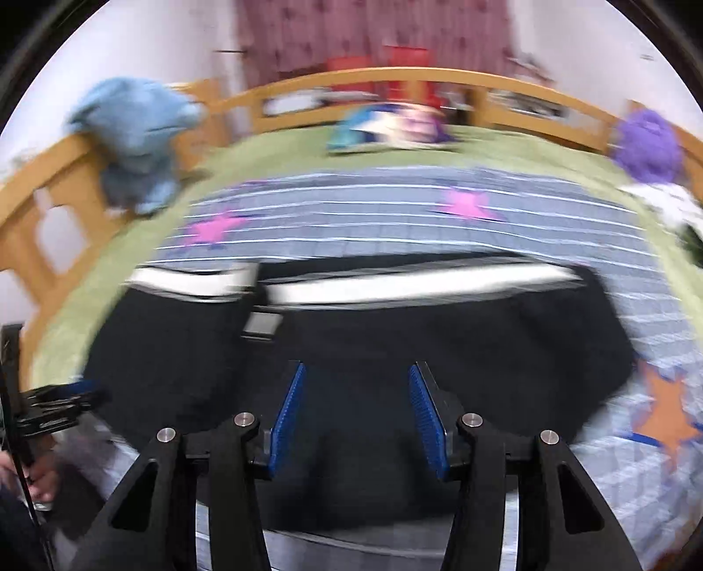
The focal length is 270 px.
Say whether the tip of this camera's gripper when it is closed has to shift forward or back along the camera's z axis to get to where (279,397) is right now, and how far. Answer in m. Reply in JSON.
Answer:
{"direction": "back", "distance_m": 0.041}

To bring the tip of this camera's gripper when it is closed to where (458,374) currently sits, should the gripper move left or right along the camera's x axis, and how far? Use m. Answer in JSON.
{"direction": "right", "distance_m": 0.082}

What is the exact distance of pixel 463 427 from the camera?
0.238 feet

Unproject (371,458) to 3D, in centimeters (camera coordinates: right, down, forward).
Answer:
(1.1, 11.2, 16.8)

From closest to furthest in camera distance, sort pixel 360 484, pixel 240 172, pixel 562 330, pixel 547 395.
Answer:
pixel 360 484
pixel 547 395
pixel 562 330
pixel 240 172

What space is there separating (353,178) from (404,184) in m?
0.101

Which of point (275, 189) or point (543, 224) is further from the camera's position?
point (275, 189)

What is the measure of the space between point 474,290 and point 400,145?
1.876 feet

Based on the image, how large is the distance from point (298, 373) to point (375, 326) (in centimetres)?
15.2

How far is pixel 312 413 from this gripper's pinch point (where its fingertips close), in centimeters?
9.4

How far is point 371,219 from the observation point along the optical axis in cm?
40.1

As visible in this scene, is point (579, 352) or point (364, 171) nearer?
point (579, 352)

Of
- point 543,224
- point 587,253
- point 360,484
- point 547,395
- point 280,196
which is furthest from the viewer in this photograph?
point 280,196

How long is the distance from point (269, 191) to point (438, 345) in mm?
453

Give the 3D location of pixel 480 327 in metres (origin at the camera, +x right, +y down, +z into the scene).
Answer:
(0.112, 0.025, 0.227)

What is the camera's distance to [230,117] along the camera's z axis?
946mm

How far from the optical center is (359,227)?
387 mm

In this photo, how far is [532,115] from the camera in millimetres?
747

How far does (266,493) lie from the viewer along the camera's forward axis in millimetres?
151

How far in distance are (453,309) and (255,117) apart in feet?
3.754

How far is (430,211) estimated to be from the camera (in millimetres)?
404

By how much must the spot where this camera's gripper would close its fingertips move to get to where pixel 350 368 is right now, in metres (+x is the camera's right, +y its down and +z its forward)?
(-0.007, 0.022, 0.096)

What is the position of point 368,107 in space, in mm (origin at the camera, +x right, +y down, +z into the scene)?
(36, -612, 707)

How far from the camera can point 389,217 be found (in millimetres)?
402

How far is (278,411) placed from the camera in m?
0.081

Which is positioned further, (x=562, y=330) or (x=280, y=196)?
(x=280, y=196)

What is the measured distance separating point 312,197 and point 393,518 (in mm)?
482
